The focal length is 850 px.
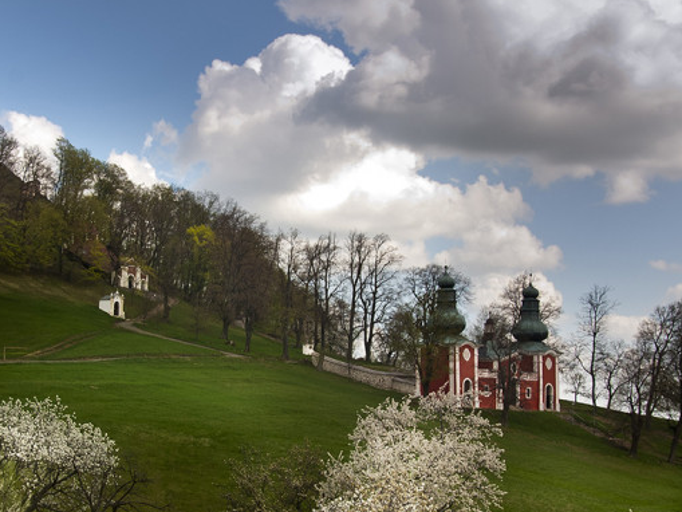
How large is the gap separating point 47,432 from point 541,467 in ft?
127

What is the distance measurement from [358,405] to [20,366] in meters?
28.2

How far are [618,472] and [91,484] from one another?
45079 mm

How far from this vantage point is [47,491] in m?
33.8

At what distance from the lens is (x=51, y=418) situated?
126ft

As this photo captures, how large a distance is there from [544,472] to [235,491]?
92.9ft

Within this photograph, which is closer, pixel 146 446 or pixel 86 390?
pixel 146 446

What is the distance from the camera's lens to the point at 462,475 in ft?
162

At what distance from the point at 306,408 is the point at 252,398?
4239mm

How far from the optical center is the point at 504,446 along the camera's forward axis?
65.9 metres

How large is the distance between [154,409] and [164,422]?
9.51 feet

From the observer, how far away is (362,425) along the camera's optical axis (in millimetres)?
50215

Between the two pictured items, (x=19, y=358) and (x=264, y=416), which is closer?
(x=264, y=416)

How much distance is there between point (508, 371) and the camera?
3131 inches

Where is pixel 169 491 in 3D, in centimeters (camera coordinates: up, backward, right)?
(-1309, -4601, -950)

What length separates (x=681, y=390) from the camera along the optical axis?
79.1 meters

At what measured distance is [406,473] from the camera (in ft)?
115

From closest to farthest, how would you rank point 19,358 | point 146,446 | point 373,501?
point 373,501 < point 146,446 < point 19,358

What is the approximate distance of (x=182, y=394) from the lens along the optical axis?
6311cm

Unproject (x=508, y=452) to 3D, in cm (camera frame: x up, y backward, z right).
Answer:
(-1453, -6425, 1213)

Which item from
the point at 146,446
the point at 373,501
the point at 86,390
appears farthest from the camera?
the point at 86,390

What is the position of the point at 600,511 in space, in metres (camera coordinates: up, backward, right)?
(-15.39, -52.92, 15.40)

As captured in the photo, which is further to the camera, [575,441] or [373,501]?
[575,441]
